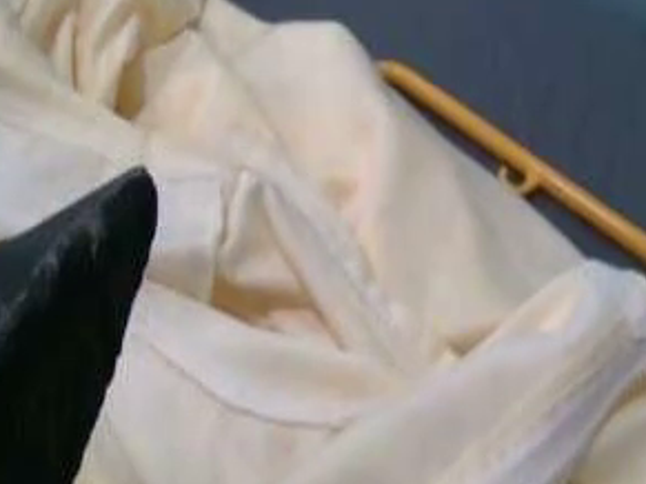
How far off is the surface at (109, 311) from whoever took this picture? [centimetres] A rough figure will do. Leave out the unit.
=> 11
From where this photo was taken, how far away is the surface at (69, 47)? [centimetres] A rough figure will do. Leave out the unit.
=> 42
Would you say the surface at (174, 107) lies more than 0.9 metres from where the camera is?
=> No.
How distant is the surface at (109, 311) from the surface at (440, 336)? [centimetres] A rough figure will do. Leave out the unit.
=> 19
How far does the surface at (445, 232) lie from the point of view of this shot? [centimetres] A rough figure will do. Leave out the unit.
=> 31
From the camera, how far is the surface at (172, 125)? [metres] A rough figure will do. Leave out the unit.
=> 0.39
